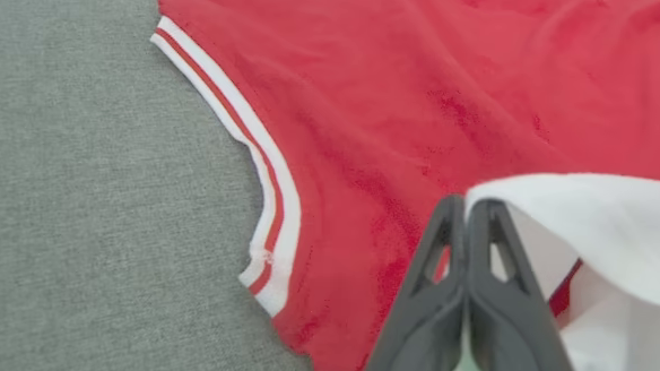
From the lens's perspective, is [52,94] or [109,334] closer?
[109,334]

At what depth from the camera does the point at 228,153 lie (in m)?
0.239

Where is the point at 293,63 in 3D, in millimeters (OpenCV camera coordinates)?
(-17, -58, 270)

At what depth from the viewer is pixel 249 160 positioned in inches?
9.38

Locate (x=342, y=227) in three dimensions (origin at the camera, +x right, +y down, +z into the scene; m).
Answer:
(0.005, 0.016, 0.217)

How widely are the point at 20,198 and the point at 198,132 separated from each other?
0.213 ft

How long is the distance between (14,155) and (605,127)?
27.6 cm

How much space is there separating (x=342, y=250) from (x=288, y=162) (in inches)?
1.79

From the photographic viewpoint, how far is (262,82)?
258mm

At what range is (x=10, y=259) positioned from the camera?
196mm

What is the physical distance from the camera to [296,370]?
18.7 centimetres

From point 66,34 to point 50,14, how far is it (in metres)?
0.019

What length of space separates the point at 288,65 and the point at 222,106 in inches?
1.52

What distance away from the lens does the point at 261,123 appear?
24.5 centimetres

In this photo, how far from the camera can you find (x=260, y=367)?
0.186 meters

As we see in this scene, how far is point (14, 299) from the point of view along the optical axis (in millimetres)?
188

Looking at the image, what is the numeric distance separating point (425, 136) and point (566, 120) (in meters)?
0.091

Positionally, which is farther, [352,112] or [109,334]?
[352,112]

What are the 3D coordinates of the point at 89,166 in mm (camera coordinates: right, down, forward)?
(-86, -7, 224)

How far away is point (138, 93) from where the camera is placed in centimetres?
25.4
